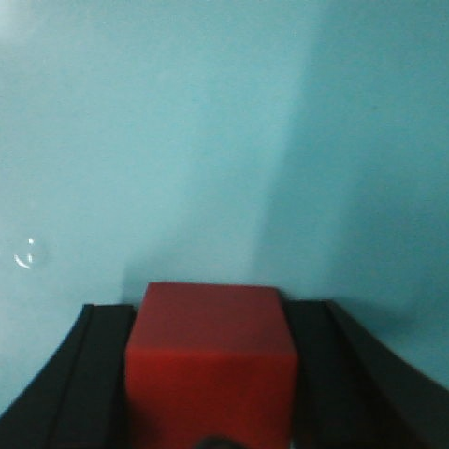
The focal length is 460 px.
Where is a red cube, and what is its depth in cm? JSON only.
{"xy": [211, 359], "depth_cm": 8.8}
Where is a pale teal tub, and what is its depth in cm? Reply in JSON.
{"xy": [142, 140], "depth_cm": 12.4}
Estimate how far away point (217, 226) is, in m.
0.128
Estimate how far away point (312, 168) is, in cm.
12.4
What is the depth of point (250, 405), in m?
0.091
